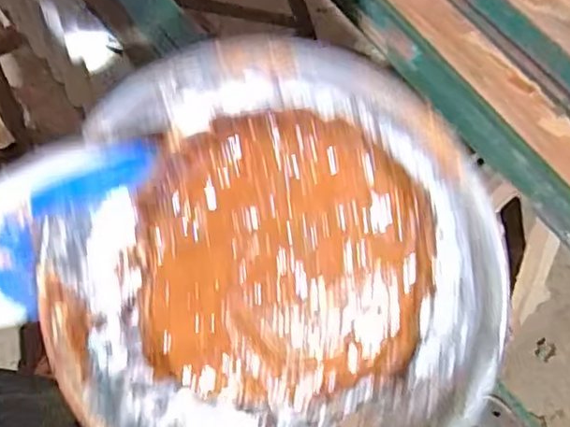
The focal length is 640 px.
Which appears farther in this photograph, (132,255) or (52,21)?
(52,21)

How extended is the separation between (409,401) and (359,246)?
8.5 cm

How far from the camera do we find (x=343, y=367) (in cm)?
35.1

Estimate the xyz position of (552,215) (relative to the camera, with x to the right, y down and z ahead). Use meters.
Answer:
(0.331, 0.006, 0.804)

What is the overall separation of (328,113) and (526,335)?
125.7 centimetres

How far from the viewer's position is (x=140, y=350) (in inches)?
13.54

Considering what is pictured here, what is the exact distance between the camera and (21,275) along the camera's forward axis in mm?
283

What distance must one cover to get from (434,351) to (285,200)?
11.2 centimetres

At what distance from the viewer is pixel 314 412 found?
0.35m

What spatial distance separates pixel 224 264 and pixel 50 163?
11.7cm

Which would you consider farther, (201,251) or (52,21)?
(52,21)

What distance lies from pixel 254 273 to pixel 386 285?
72mm

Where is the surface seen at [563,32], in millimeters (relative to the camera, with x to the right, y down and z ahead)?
(271, -174, 650)

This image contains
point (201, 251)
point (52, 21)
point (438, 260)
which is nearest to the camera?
point (438, 260)

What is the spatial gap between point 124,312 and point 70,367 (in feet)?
0.15

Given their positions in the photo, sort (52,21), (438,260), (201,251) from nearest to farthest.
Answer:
(438,260), (201,251), (52,21)

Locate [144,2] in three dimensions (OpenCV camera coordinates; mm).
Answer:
(-104, -153, 482)

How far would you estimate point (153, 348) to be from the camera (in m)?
0.35

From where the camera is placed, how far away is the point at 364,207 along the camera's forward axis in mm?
340

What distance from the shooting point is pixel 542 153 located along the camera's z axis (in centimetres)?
77.3

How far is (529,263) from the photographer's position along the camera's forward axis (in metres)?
1.27

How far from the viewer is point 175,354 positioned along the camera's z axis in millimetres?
351
